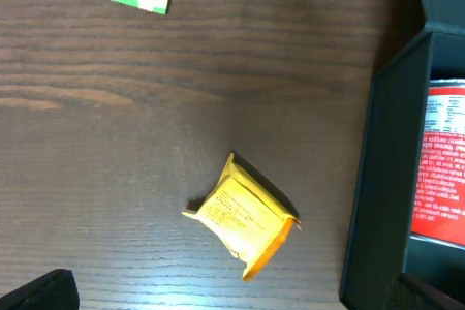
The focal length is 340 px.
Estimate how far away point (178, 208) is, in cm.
26.9
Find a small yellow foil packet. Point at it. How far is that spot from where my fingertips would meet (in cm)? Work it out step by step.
Where the fingertips would meet: at (225, 288), depth ~ 9.5 cm
Small yellow foil packet: at (241, 212), depth ~ 24.0 cm
Ahead = object depth - fingertip depth = 24.0 - 9.5 = 14.5 cm
Right of the fingertips ~ 1.0 cm
Down from the fingertips ~ -0.4 cm
Total distance = sqrt(ahead**2 + right**2 + down**2) = sqrt(14.5**2 + 1.0**2 + (-0.4)**2) = 14.5 cm
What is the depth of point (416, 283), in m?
0.083
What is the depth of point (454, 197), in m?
0.196
